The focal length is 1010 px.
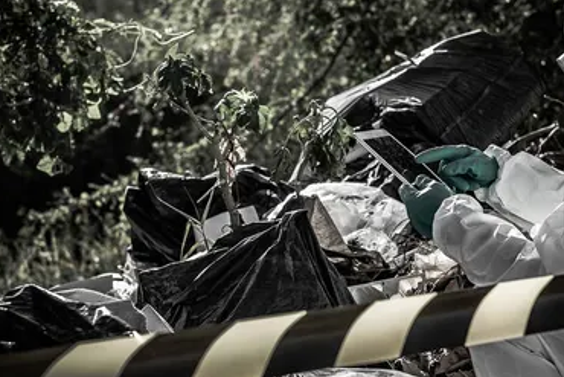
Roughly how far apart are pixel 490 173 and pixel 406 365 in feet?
2.47

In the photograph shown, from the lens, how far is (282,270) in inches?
111

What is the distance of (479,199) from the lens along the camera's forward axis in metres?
3.38

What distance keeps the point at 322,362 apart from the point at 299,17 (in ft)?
22.0

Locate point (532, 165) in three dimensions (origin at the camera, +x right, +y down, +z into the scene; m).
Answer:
(0.81, -0.07, 3.25)

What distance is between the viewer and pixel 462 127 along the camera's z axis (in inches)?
170

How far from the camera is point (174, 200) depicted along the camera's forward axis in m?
3.50

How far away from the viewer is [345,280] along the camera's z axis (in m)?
3.26

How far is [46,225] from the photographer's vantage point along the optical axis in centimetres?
914

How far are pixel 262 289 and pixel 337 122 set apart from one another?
77 centimetres

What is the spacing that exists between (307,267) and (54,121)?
173 centimetres

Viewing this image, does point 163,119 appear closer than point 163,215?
No

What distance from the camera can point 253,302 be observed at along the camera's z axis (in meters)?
2.80

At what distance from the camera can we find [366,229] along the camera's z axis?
376 cm

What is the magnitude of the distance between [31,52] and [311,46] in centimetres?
439

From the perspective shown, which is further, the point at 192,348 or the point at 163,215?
the point at 163,215

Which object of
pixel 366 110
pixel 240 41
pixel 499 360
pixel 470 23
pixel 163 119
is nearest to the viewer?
pixel 499 360

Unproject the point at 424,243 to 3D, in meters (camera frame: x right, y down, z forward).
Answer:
(0.51, 0.20, 3.60)

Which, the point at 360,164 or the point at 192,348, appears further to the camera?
the point at 360,164

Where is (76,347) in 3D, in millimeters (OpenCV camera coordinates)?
(-346, 268, 1714)

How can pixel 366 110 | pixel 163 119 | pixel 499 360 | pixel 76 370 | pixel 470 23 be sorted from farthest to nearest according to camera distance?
pixel 163 119
pixel 470 23
pixel 366 110
pixel 499 360
pixel 76 370

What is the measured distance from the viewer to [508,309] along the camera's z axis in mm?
1850

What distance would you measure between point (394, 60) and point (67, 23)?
154 inches
